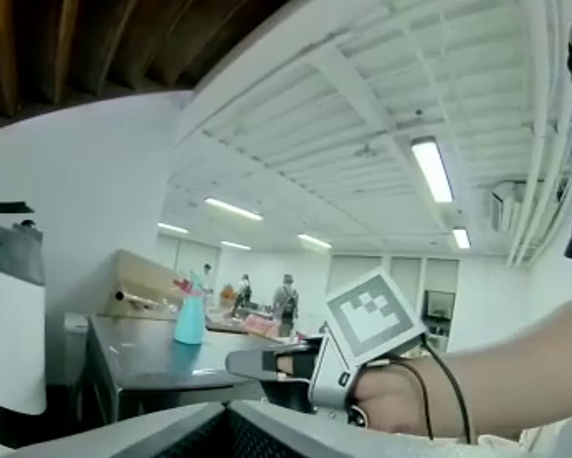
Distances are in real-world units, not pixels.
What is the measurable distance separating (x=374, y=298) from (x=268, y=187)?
3937 mm

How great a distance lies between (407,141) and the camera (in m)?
2.412

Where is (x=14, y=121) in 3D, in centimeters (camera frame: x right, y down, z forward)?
(-156.7, -76.2, 92.2)

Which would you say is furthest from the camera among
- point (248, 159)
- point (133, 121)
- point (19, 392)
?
point (248, 159)

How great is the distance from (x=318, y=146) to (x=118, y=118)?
2.065 meters

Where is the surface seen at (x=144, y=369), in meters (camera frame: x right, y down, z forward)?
(-0.246, 0.250, 0.348)

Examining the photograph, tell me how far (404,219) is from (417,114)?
2555mm

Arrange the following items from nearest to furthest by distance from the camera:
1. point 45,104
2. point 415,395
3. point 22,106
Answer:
point 415,395
point 22,106
point 45,104

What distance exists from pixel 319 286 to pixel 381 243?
1628 millimetres

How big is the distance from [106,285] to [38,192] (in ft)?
2.587

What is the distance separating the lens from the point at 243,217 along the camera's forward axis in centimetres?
490.7

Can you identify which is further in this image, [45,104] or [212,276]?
[212,276]

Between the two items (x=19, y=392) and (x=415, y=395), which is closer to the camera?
(x=415, y=395)

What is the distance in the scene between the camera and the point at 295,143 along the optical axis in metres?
2.875

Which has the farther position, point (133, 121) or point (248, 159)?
point (248, 159)

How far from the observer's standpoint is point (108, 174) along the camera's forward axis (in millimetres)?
1470

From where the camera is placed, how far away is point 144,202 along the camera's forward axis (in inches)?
67.80

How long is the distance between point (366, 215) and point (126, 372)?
4633 mm

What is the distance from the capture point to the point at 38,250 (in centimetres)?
39.4

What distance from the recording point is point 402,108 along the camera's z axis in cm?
210.9

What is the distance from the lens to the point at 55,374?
101.3 cm

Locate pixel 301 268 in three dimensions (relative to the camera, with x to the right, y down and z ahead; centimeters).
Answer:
(36.3, 87.4, 555.6)

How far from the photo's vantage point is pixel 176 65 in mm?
1529
